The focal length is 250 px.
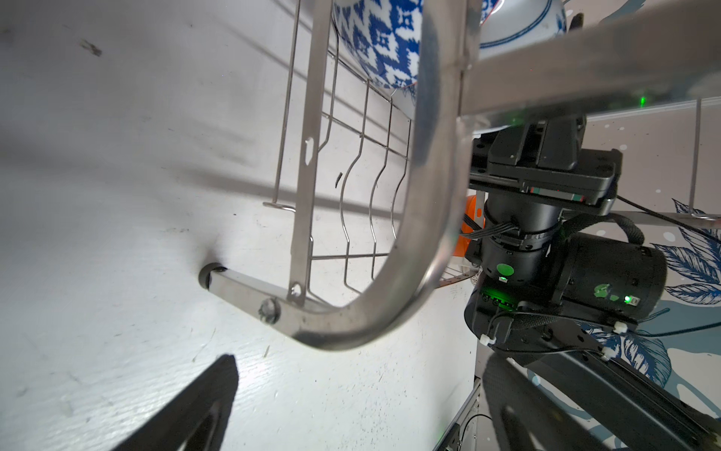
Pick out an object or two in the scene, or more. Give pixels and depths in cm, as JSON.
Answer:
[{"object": "blue-patterned bowl", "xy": [378, 38], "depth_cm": 13.3}]

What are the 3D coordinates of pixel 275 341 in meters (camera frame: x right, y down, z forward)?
(-0.066, 0.090, 0.199)

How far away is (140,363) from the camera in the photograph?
135 mm

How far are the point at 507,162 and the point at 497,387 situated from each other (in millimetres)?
145

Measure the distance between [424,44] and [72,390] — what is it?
0.196 m

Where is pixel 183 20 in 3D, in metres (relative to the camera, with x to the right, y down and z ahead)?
(-0.097, -0.103, 0.140)

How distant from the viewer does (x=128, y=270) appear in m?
0.129

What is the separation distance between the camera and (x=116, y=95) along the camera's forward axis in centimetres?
12.1

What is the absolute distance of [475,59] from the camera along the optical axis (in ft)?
0.201

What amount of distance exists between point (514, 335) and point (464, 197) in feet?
0.832

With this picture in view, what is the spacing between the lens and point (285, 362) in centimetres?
20.9

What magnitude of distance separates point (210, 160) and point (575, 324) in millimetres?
356

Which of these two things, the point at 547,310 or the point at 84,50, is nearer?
the point at 84,50

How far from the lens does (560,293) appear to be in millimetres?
226

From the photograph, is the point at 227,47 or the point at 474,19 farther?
the point at 227,47

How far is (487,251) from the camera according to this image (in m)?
0.249

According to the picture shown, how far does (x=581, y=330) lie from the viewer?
0.257 meters

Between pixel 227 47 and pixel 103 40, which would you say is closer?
pixel 103 40
